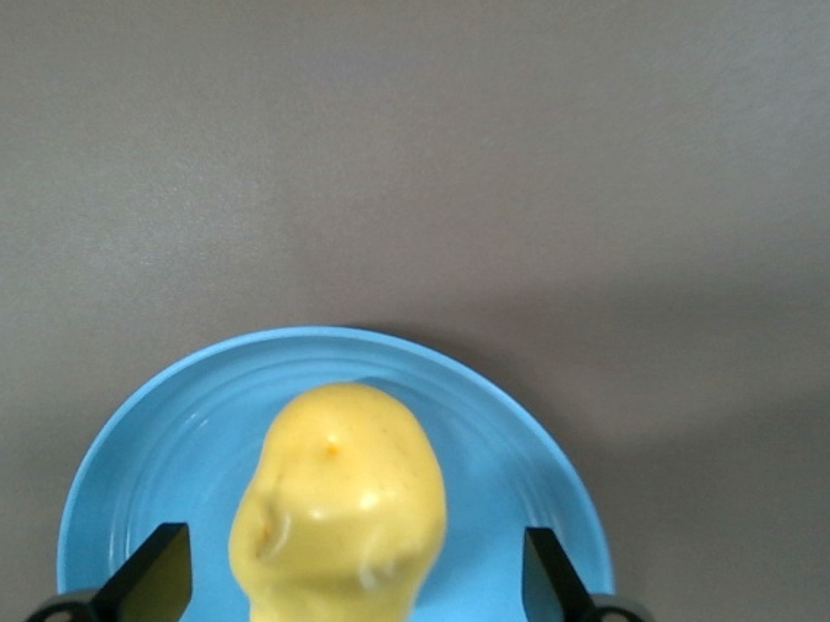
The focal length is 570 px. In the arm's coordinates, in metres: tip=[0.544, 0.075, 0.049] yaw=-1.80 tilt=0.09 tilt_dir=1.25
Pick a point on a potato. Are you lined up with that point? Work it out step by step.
Potato: pixel (341, 523)
Going straight down, the gripper lands at: (362, 538)
Error right in the image ≈ -0.006 m
Error up in the image ≈ 0.005 m
Image right, in the arm's axes = (cos(yaw), sin(yaw)) = (cos(-1.80), sin(-1.80)) = (-0.227, -0.974)
Image up, in the arm's axes = (-sin(yaw), cos(yaw)) = (0.974, -0.227)
Move = error right × image right + error up × image up = -0.006 × (-0.227, -0.974) + 0.005 × (0.974, -0.227) = (0.006, 0.005) m
Goal = tip + move = (0.544, 0.075) + (0.006, 0.005) = (0.550, 0.080) m
Distance to move = √(0.006² + 0.005²) = 0.008 m
Lined up (within 0.02 m)? 0.008 < 0.02, so yes
